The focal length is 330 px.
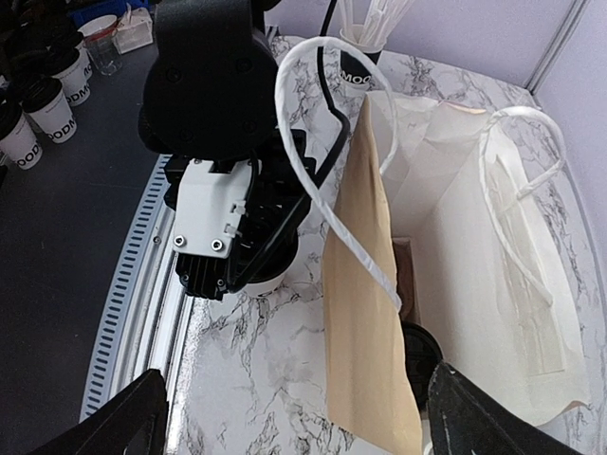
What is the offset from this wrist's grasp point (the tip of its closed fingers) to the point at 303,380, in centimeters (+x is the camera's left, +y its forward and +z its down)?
(-0.9, 26.5, 13.2)

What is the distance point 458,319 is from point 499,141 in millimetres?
160

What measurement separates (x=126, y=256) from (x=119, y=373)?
0.539 ft

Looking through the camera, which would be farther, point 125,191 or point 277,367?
point 125,191

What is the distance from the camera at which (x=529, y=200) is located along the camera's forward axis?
173mm

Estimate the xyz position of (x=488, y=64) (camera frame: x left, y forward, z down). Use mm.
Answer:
(-523, 706, -434)

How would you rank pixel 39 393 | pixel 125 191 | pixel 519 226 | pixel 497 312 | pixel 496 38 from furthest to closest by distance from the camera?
1. pixel 496 38
2. pixel 125 191
3. pixel 39 393
4. pixel 497 312
5. pixel 519 226

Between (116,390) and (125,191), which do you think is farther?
(125,191)

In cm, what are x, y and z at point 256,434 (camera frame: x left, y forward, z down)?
(4.5, 32.4, 24.2)

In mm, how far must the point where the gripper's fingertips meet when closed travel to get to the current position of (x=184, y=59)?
120

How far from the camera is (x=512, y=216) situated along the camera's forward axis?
190mm

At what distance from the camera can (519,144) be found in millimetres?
577

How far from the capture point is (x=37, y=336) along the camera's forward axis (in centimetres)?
35.3

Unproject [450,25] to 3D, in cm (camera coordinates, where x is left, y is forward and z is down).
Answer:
(-38.2, 63.8, -49.2)

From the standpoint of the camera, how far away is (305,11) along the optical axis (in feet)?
2.26

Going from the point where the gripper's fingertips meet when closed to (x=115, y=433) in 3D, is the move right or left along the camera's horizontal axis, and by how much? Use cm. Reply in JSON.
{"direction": "left", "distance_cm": 4.5}

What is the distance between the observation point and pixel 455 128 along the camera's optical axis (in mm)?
222

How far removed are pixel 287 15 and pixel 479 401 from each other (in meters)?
0.86

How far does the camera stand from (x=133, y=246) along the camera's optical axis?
432 millimetres

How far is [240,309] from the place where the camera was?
1.302 feet

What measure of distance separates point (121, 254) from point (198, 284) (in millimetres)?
309

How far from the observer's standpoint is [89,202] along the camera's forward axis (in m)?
0.47

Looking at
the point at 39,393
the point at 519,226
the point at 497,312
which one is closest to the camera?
the point at 519,226

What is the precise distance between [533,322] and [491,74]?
84.0cm

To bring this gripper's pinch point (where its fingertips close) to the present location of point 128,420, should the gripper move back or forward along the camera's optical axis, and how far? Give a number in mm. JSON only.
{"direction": "back", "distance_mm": 27}

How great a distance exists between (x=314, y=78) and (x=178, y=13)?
0.59m

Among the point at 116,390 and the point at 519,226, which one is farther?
the point at 116,390
